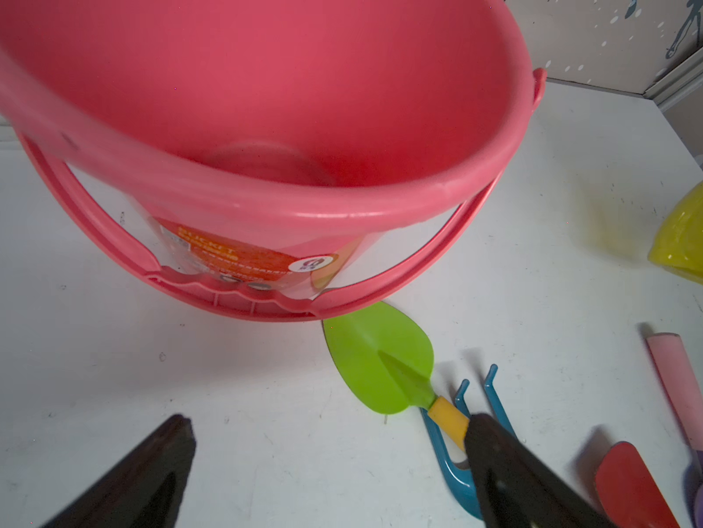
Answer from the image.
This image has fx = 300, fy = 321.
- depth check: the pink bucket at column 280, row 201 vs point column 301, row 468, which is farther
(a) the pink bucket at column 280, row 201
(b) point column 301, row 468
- (b) point column 301, row 468
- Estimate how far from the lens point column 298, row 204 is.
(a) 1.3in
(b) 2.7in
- (b) 2.7in
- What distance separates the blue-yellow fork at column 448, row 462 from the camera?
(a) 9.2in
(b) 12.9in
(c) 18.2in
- (a) 9.2in
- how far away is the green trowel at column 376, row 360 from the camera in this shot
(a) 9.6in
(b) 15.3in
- (a) 9.6in
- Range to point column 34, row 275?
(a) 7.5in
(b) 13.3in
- (a) 7.5in
